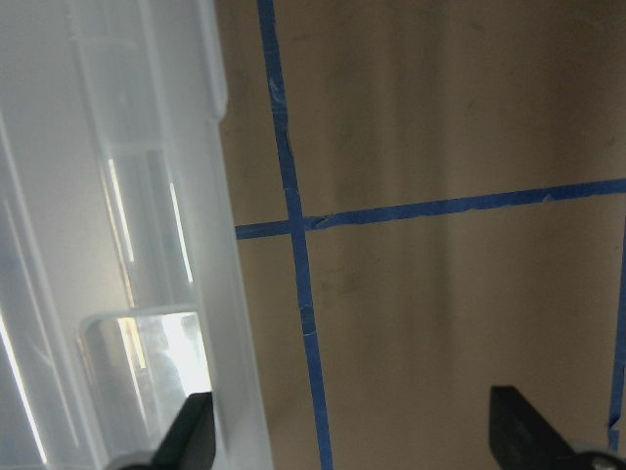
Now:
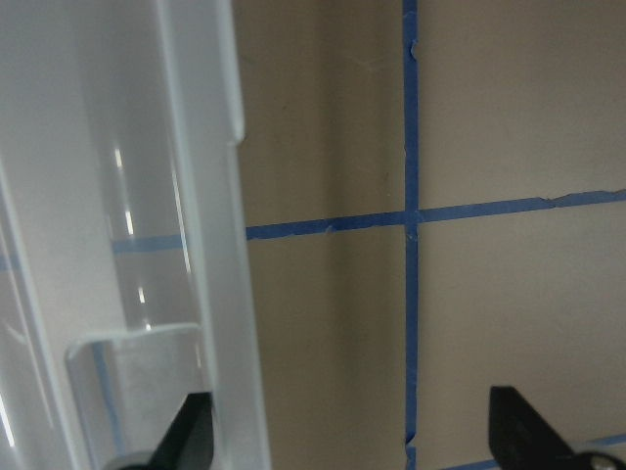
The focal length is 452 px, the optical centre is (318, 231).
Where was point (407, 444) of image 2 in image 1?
[611, 426]
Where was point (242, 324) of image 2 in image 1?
[452, 296]
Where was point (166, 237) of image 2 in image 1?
[387, 208]
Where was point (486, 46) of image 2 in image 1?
out of view
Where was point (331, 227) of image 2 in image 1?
[549, 196]
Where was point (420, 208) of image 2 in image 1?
out of view
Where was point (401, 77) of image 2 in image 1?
out of view
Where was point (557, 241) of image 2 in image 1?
out of view
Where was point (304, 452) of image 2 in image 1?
hidden
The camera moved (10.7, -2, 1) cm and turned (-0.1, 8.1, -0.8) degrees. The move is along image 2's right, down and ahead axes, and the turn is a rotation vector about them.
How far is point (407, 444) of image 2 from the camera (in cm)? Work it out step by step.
Same point in image 1: (611, 426)
Lens distortion: small
Without the rotation = (611, 426) rotated by (0.1, -8.1, 0.8) degrees = (525, 414)
Shift in x = 525 - 407 = 118 px
Pixels from centre = 525 - 318 = 207 px
Depth = (focal length * move right - pixels from centre * move ahead) / shift = (452 * 10.7 - 207 * 1) / 118 = (4836.4 - 207) / 118 = 4629.4 / 118 = 39.2 cm
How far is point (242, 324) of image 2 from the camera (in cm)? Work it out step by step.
Same point in image 1: (452, 296)
Lens distortion: small
Without the rotation = (452, 296) rotated by (0.1, -8.1, 0.8) degrees = (384, 295)
Shift in x = 384 - 242 = 142 px
Pixels from centre = 384 - 318 = 66 px
Depth = (focal length * move right - pixels from centre * move ahead) / shift = (452 * 10.7 - 66 * 1) / 142 = (4836.4 - 66) / 142 = 4770.4 / 142 = 33.6 cm
